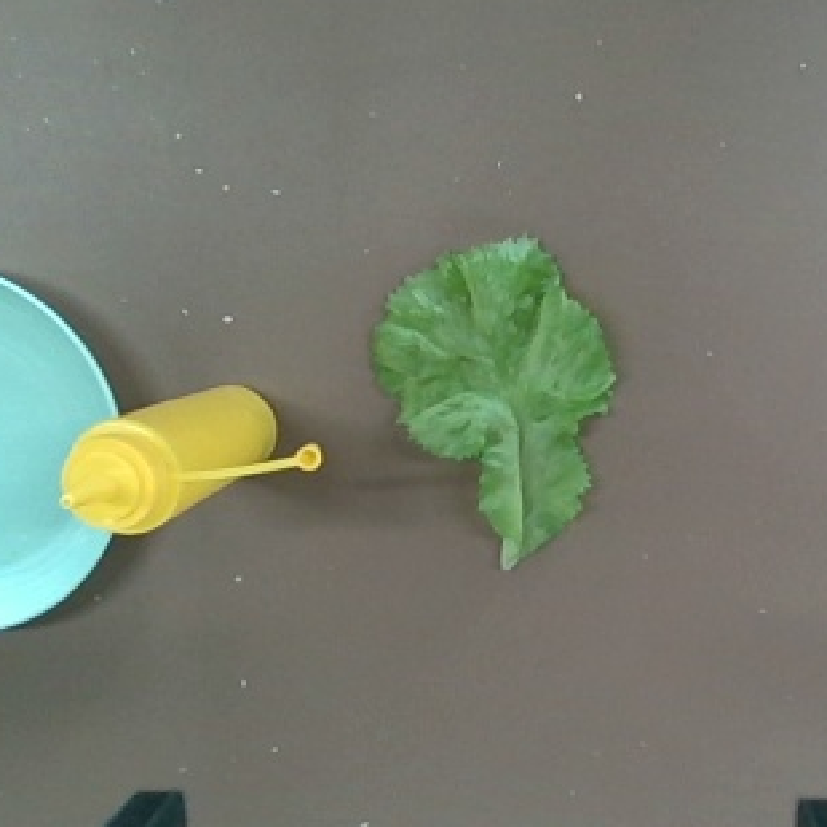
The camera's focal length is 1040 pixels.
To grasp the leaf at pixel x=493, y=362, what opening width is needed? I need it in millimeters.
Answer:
108mm
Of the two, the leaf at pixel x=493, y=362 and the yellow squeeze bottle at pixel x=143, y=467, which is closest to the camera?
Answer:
the yellow squeeze bottle
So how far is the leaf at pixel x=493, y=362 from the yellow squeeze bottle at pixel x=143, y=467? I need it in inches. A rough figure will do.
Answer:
8in
